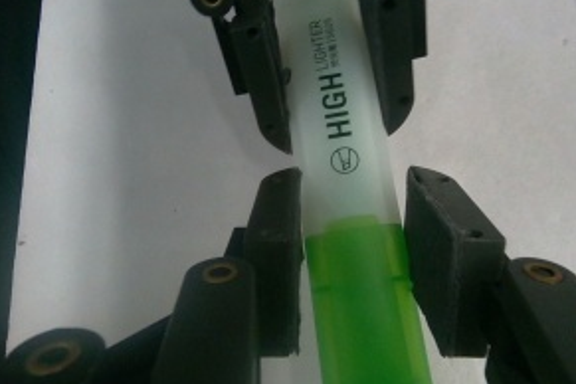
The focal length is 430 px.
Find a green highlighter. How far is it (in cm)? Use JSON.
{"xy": [373, 357], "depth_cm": 7.6}
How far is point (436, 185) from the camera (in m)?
0.088
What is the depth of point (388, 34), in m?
0.090
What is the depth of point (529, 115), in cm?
14.6
